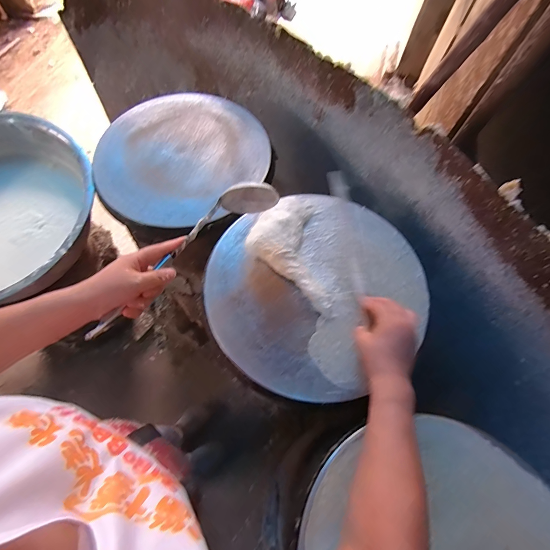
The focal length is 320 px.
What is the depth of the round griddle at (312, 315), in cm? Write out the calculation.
Edge pixels: (203, 298), (429, 298)
True span ≈ 38.5 cm
Apparent span = 429 - 203 = 226 px
Distance from the camera = focal length × true span / apparent span = 320 × 38.5 / 226 = 54.5 cm
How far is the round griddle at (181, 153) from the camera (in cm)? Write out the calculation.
Edge pixels: (92, 160), (271, 160)
True span ≈ 39.0 cm
Apparent span = 271 - 92 = 179 px
Distance from the camera = focal length × true span / apparent span = 320 × 39.0 / 179 = 69.7 cm
